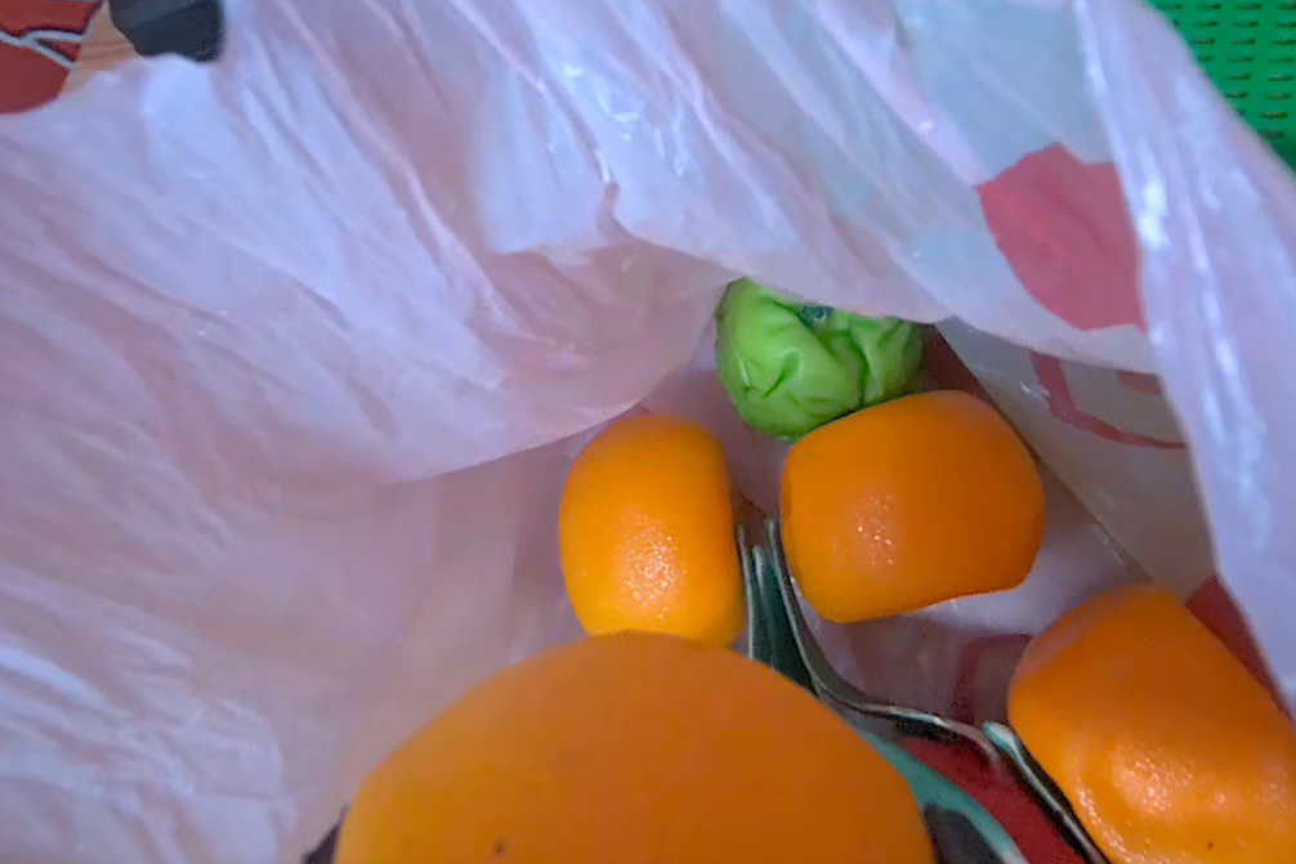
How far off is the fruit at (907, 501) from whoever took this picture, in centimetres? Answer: 24.8 centimetres.
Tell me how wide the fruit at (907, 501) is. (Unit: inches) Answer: 3.0 inches.
